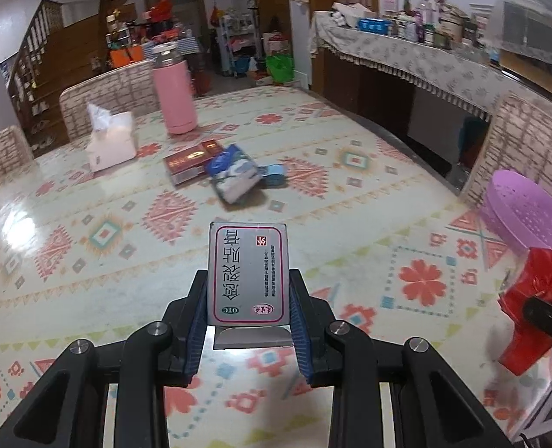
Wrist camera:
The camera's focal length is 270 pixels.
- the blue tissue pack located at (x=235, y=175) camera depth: 12.1 inches
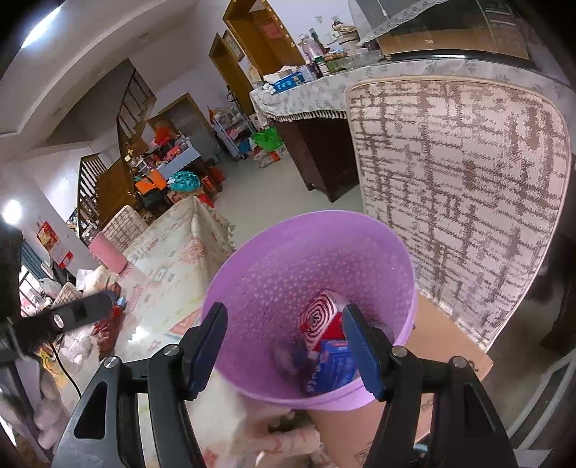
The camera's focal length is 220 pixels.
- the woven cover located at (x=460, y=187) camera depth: 9.4 inches
